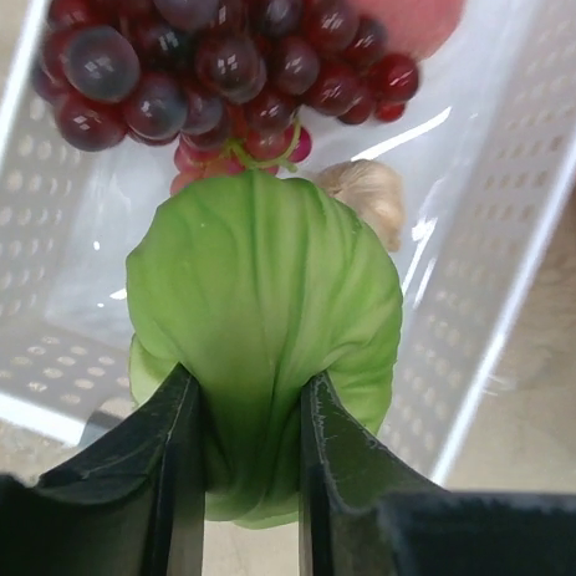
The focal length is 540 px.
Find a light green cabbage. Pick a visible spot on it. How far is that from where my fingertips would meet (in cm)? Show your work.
Where the fingertips would meet: at (259, 368), depth ≈ 14.8 cm
Light green cabbage: at (264, 278), depth ≈ 12.6 cm
Forward = object depth − fingertip depth = 12.6 − 14.8 = -2.2 cm
Right of the fingertips ≈ 0.2 cm
Down from the fingertips ≈ -2.5 cm
Straight-line distance = √(forward² + right² + down²) = √((-2.2)² + 0.2² + (-2.5)²) = 3.3 cm
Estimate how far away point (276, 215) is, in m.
0.132
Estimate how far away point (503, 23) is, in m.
0.274
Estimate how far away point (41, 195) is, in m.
0.238
